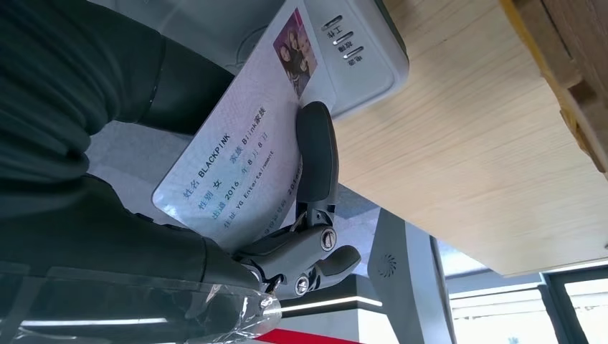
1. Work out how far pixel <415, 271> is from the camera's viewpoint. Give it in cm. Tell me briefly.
Pixel <415, 271> has a depth from the camera of 118.2cm.
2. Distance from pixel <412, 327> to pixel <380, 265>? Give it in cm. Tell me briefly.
The vector from pixel <380, 265> to pixel <412, 327> has a length of 27.4cm.
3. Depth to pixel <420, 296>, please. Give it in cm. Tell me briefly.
The estimated depth of pixel <420, 296> from the camera is 113.7cm.
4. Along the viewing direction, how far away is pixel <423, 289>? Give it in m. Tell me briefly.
Pixel <423, 289> appears at a camera distance of 1.171m.
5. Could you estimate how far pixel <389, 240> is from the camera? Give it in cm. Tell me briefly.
Measured from the camera, pixel <389, 240> is 130.4cm away.
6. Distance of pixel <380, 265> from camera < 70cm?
no
